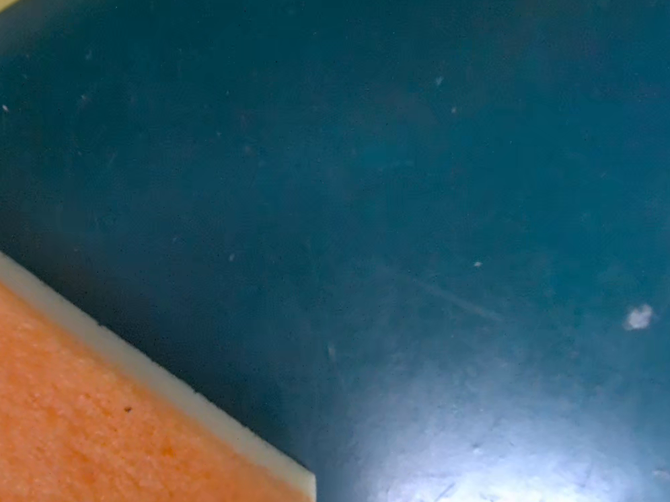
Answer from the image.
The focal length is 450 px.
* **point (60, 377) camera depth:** 0.090 m
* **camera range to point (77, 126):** 0.114 m
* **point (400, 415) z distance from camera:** 0.119 m
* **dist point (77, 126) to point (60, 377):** 0.062 m
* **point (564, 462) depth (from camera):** 0.123 m
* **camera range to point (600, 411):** 0.125 m
